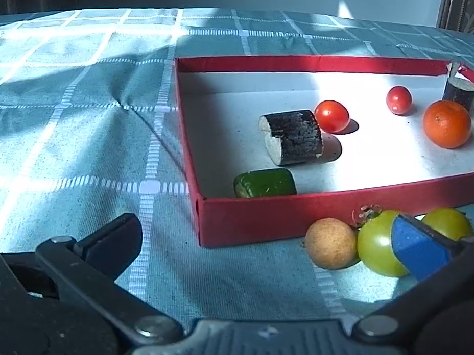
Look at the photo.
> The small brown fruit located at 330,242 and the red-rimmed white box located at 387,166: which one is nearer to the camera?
The small brown fruit.
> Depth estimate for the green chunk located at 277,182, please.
19.3 centimeters.
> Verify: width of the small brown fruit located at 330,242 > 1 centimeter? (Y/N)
Y.
